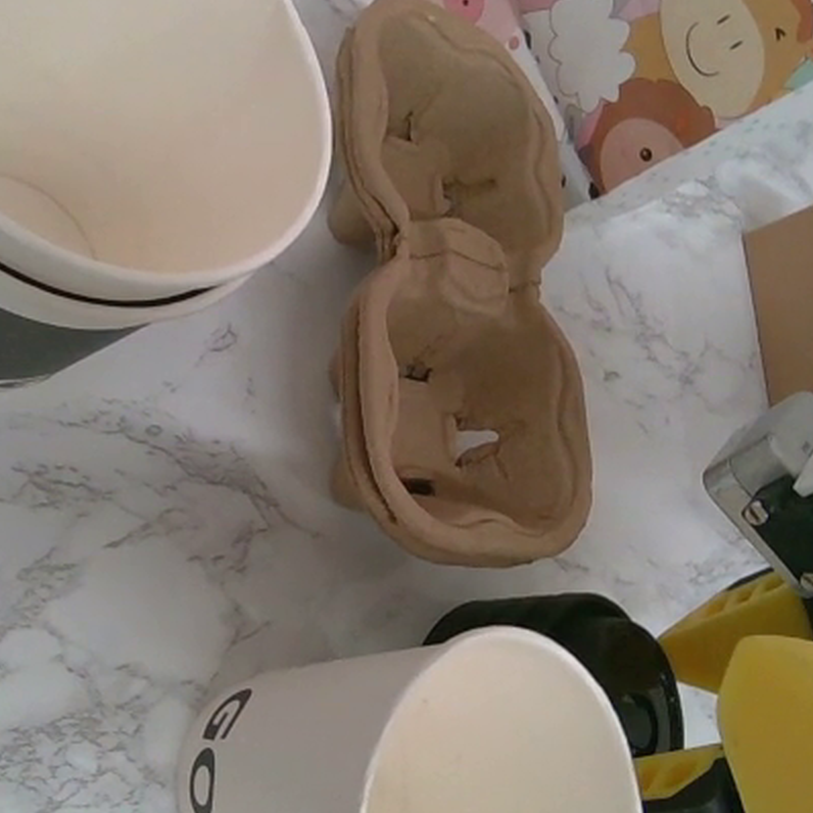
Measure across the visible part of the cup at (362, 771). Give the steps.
Actual size ≈ 12.8 cm
Opposite edges: (178, 771), (632, 771)
Size in the image = 632 − 178 = 454 px
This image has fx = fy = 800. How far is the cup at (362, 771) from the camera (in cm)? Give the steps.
Distance = focal length × actual size / size in the image = 800 × 12.8 / 454 = 22.6 cm
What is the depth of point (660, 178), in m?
0.333
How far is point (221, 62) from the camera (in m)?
0.172
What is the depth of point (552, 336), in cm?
30.8
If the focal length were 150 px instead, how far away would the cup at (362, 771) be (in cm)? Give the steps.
Distance = focal length × actual size / size in the image = 150 × 12.8 / 454 = 4.2 cm
